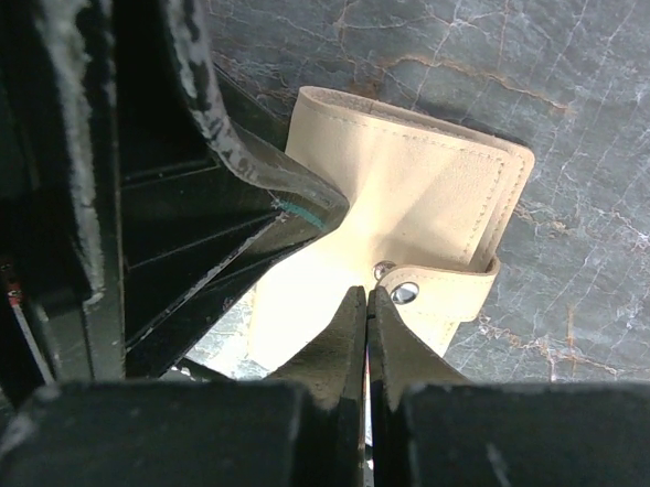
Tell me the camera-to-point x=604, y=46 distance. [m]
~0.141 m.

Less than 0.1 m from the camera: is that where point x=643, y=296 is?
No.

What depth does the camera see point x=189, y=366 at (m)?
~0.218 m.

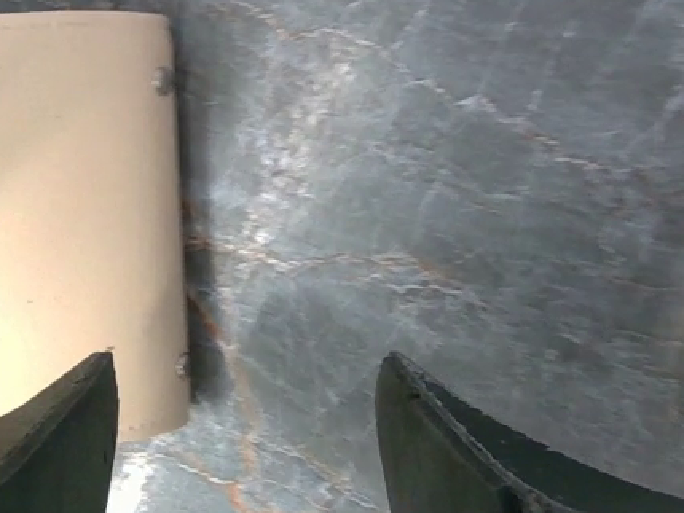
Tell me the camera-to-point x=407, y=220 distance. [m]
~0.165 m.

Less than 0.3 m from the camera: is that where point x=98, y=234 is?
Yes.

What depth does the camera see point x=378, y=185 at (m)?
~0.166 m.

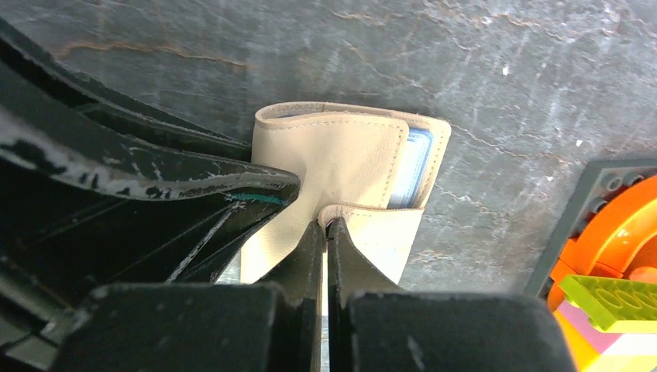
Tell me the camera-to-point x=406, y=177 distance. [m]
~0.142 m.

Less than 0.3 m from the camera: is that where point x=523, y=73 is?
Yes.

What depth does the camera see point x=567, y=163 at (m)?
~0.189 m.

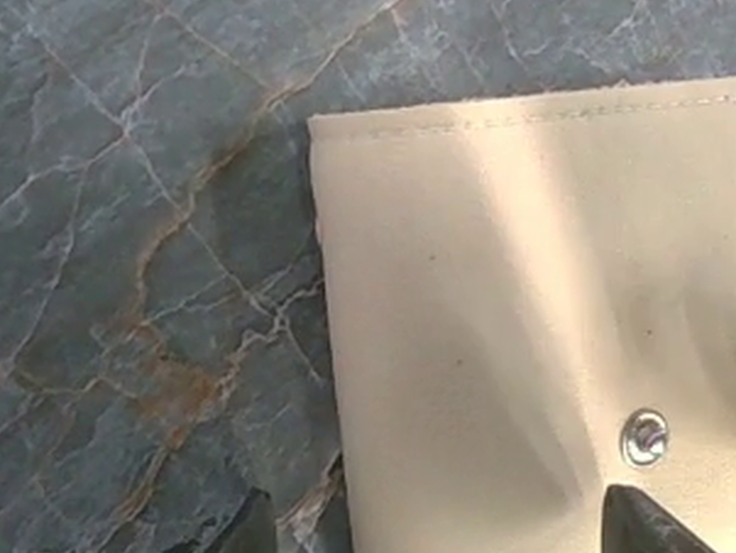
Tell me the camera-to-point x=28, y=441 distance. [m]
~0.136 m.

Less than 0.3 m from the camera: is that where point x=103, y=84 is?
Yes.

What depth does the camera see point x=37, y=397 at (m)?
~0.136 m.

